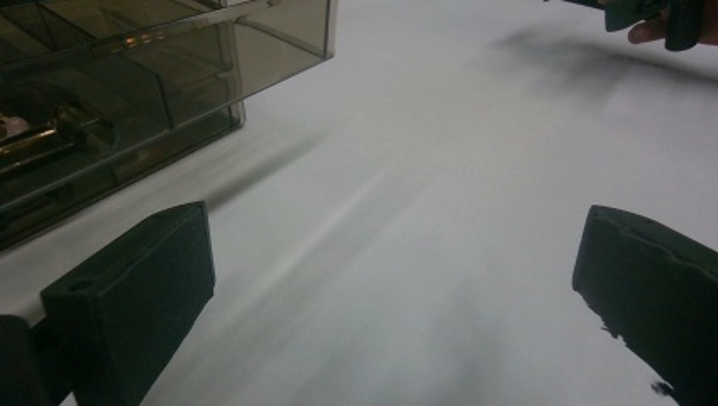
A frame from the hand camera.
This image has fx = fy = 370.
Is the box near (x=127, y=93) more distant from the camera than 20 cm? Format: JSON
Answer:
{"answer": false}
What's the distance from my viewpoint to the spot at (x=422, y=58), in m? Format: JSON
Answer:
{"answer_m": 0.331}
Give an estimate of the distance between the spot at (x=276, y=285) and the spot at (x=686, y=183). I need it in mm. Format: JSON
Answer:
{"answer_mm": 258}
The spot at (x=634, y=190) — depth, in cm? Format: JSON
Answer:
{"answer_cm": 22.2}
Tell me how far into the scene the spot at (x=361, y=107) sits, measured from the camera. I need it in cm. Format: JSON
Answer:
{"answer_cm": 26.3}
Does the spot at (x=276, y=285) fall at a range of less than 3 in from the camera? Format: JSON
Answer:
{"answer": false}
